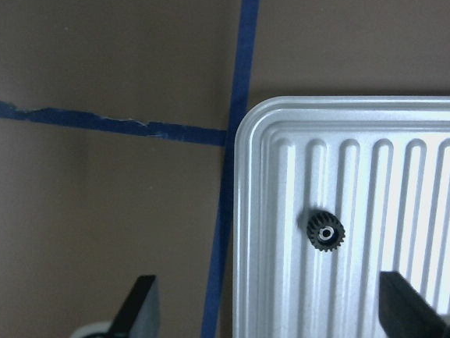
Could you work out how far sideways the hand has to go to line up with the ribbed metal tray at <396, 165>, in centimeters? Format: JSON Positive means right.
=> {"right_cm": 8.4}
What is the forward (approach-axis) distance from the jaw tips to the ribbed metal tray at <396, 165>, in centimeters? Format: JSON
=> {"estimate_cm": 6.7}
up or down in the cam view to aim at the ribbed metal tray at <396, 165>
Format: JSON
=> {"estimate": "up"}
